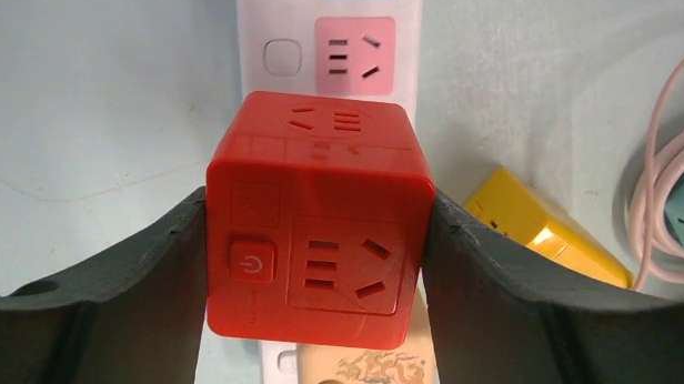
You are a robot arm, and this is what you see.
### If pixels are streamed from the bottom row upward, does the power button at pixel x=252, y=251 arrive after the red cube at pixel x=321, y=188?
No.

### Suppose the red cube at pixel x=321, y=188 and the power button at pixel x=252, y=251 traded containers that were each made to measure. Which would end up with spare room, the red cube at pixel x=321, y=188 or the power button at pixel x=252, y=251?
The power button.

